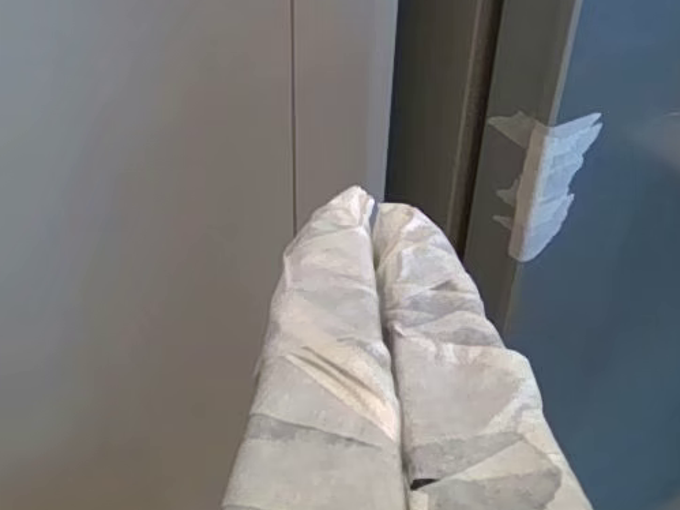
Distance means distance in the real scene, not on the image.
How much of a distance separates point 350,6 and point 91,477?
31.1 centimetres

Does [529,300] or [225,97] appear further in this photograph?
[529,300]

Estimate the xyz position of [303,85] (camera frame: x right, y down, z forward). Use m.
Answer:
(-0.020, -0.086, 0.450)

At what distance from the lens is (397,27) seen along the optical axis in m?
0.506

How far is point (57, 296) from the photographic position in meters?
0.422

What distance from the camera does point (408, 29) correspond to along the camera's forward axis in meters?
0.500

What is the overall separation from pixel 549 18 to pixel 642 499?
0.754 meters

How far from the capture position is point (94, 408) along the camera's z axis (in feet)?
1.597

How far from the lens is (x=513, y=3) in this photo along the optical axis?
45.3 centimetres

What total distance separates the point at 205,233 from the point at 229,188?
0.028 meters

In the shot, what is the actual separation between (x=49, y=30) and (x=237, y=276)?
0.193 meters

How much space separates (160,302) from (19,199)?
0.114m

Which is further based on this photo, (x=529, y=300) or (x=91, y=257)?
(x=529, y=300)

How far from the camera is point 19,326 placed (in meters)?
0.419

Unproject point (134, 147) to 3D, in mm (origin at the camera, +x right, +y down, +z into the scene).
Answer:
(-95, -49, 402)

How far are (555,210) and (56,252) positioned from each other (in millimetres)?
277

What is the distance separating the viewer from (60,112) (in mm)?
367

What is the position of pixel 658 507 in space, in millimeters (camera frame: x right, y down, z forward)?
(393, 313, 1101)

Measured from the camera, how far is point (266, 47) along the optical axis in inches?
16.48

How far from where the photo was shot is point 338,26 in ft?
1.455
